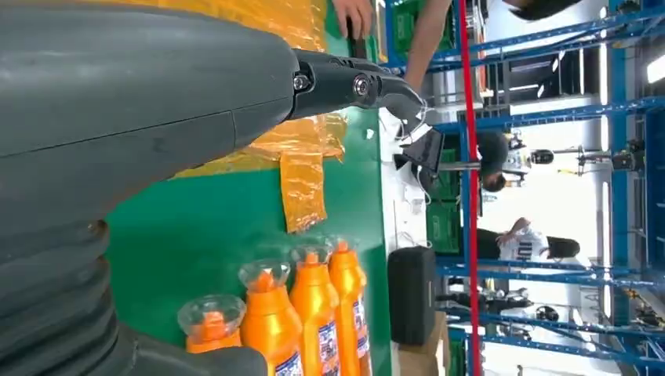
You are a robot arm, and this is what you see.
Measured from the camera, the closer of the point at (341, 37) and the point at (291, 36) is the point at (291, 36).
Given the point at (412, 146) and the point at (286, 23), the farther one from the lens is the point at (412, 146).
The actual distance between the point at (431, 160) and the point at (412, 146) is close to seven centimetres.
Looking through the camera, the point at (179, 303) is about thirty-two centimetres away.
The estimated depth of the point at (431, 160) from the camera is ninety-five centimetres.
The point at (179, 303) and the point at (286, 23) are forty-three centimetres apart.
